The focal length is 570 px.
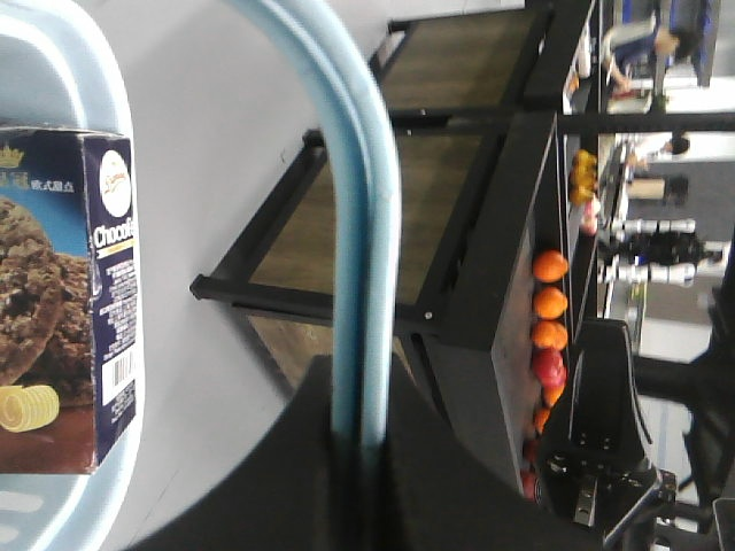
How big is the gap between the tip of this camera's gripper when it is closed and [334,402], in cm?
2.9

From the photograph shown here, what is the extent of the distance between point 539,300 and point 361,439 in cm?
177.4

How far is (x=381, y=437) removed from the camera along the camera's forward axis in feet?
0.284

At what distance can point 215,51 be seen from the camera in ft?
4.484

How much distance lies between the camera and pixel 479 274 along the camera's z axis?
1.073m

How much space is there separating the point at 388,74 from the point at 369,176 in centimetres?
187.6

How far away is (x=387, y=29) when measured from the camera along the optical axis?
2132mm

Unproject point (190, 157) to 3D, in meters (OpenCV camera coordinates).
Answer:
(-0.380, -0.216, 1.329)

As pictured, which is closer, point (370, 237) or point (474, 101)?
point (370, 237)

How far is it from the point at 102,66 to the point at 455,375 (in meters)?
0.974

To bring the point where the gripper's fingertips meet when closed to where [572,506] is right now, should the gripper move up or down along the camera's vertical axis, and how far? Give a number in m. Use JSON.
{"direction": "down", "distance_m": 0.108}

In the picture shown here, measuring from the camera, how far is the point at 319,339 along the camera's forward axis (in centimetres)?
135.6

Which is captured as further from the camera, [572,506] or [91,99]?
[572,506]

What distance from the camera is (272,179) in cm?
161.3

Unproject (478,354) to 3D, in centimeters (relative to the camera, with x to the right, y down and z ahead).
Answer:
(22.2, 18.4, 100.4)

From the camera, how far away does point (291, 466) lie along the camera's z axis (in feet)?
0.250

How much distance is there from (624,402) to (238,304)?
115.3 cm

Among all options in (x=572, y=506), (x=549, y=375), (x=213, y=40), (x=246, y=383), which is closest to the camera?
(x=572, y=506)

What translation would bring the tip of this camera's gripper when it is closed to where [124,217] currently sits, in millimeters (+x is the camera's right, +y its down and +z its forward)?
(-87, -43, 97)

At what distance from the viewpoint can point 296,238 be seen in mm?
1376

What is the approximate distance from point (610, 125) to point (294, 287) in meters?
0.847

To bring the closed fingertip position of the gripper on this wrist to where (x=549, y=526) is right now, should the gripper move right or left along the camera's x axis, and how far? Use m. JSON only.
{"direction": "right", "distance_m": 0.021}

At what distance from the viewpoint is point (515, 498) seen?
0.068 meters

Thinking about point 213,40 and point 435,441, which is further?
point 213,40

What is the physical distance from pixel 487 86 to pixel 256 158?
0.698m

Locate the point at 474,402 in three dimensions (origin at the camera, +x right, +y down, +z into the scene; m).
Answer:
(0.242, 0.302, 1.128)

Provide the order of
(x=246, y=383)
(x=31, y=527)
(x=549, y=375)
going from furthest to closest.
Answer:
(x=549, y=375)
(x=246, y=383)
(x=31, y=527)
